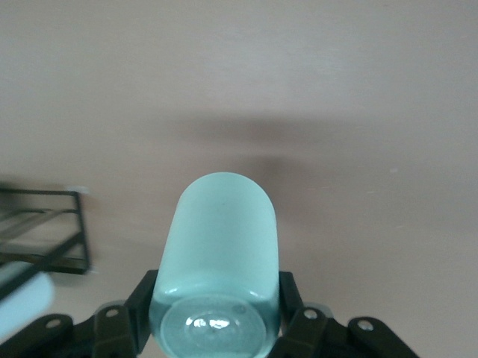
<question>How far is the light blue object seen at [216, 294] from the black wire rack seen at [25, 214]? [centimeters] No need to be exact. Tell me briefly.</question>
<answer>Approximately 45 cm.</answer>
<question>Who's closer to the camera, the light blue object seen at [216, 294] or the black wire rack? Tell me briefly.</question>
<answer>The light blue object is nearer.</answer>
